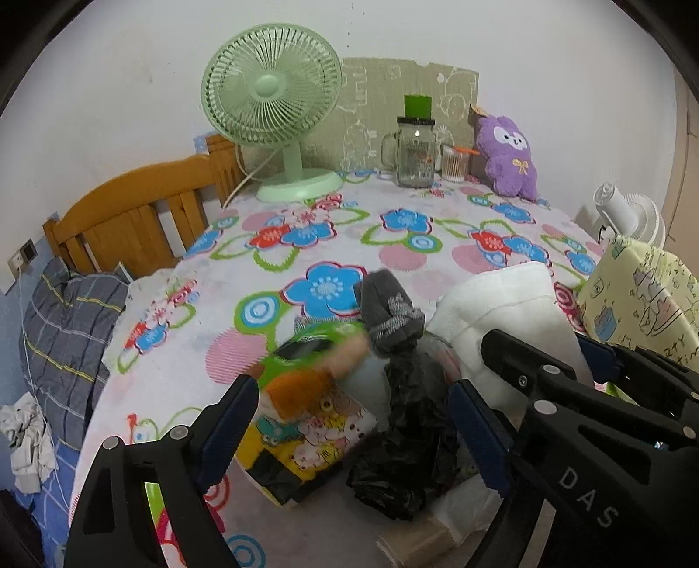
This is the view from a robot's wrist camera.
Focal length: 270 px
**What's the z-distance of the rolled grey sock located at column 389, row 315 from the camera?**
approximately 6.9 inches

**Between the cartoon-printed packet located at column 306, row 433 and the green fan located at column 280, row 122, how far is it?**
approximately 15.7 inches

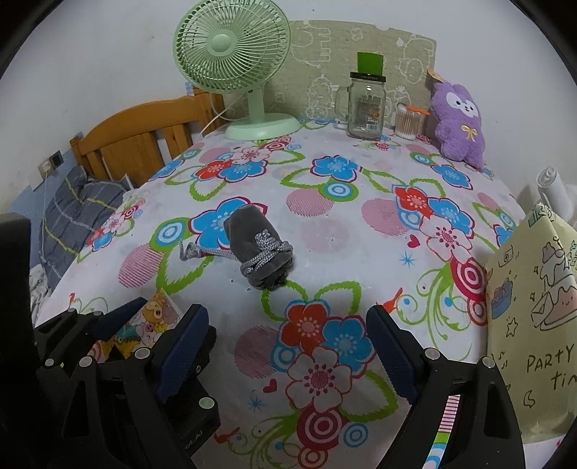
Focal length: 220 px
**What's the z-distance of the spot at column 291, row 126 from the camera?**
approximately 16.8 inches

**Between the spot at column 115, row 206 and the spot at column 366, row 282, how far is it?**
approximately 33.4 inches

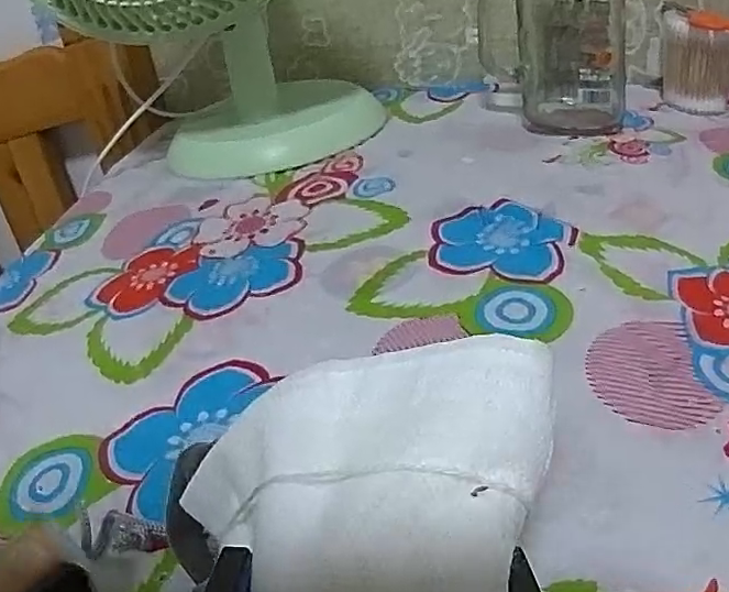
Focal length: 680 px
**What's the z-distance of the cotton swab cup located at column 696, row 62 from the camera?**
approximately 17.9 inches

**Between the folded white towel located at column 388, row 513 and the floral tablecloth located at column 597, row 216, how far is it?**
approximately 11.1 inches

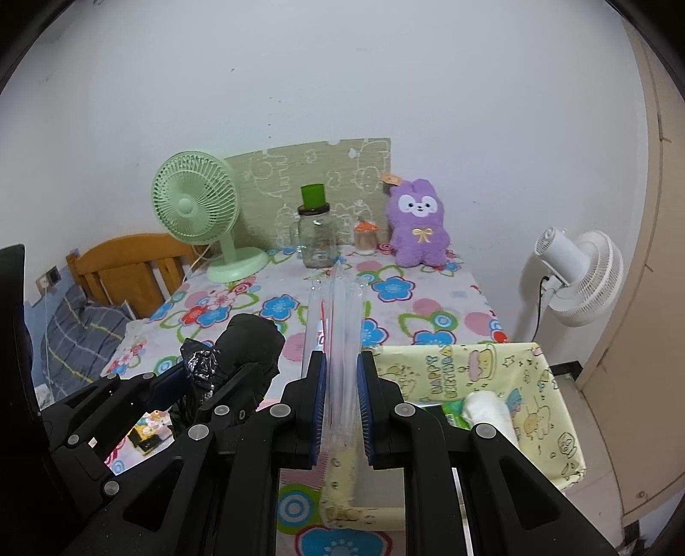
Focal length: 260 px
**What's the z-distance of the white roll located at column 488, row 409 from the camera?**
approximately 7.8 inches

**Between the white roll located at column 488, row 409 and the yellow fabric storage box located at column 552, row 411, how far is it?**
approximately 2.5 inches

